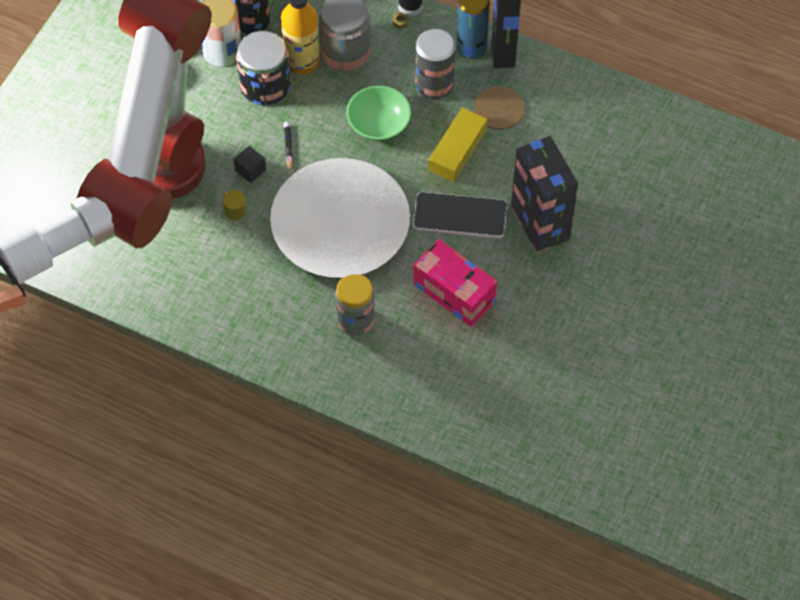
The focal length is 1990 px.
The z-distance from the camera to the jar at pixel column 263, row 68 is 11.0 feet.
The z-distance from the camera to the surface at column 361, row 146 is 11.1 feet.
The z-distance from the camera to the block at pixel column 250, row 164 is 10.9 feet.
The z-distance from the camera to the can at pixel column 222, row 33 is 11.1 feet.
The z-distance from the camera to the surface at column 405, row 229 is 10.8 feet.
The z-distance from the camera to the surface at column 51, row 228 is 9.6 feet.
Between the bowl at pixel column 378, row 112 and the surface at column 67, row 241, the one closer to the camera is the surface at column 67, row 241.
In this image, the depth of the surface at column 35, row 163 is roughly 11.1 feet.
